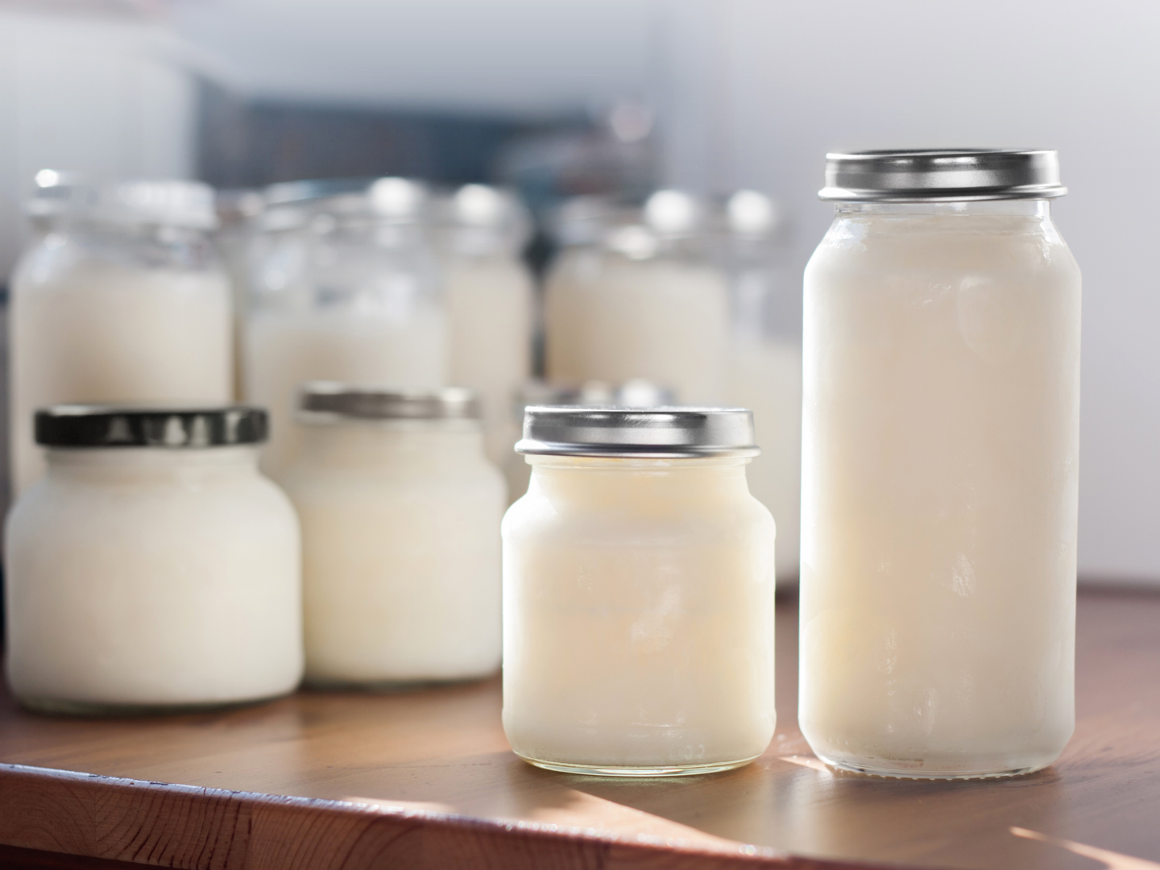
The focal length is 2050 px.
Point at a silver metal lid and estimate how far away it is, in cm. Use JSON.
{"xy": [638, 432], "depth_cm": 55.7}
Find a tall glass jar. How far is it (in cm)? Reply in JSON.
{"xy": [938, 466], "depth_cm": 54.8}
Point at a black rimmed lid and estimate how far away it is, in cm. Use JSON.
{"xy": [151, 426], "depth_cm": 65.0}
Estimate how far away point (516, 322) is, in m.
0.947
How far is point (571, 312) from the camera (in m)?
0.949
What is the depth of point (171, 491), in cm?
65.4
